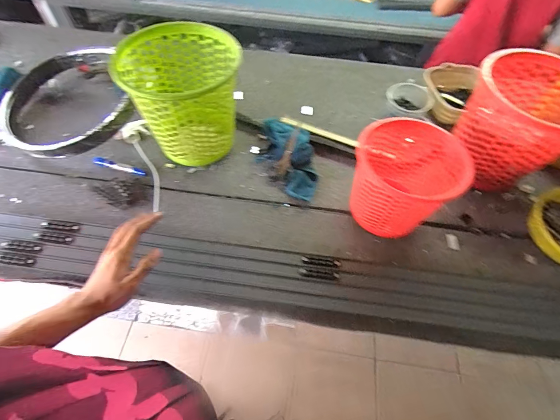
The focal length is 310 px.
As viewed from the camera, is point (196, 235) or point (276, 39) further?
point (276, 39)

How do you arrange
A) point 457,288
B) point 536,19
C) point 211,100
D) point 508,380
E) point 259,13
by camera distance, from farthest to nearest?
point 508,380
point 259,13
point 536,19
point 457,288
point 211,100

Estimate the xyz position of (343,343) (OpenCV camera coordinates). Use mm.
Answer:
(312, 663, 1522)

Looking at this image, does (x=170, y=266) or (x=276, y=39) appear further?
(x=276, y=39)

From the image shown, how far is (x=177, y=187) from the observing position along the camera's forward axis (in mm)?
733

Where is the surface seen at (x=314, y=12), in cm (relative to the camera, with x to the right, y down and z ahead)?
(16.4, -93.5, 145.4)

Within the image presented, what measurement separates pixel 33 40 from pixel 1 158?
1.473 ft

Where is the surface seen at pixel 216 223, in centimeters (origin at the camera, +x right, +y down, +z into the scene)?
(-14.5, 3.0, 69.9)

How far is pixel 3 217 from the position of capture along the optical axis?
0.648 metres

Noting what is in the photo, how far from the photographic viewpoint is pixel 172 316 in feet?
5.024

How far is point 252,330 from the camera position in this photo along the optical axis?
1.572 meters

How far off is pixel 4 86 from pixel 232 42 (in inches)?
24.11

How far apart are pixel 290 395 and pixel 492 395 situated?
104.8 centimetres

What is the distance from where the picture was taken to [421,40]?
151.5 centimetres

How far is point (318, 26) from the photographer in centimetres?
137.9

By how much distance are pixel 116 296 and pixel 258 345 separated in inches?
48.04

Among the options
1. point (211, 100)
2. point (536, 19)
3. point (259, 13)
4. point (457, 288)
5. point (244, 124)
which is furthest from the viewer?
point (259, 13)

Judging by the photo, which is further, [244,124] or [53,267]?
[244,124]

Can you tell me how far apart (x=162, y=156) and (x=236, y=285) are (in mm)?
412

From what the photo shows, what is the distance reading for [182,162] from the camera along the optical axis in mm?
740

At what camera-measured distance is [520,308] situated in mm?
620

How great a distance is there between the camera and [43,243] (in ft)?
2.042

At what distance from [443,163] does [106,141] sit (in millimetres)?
794
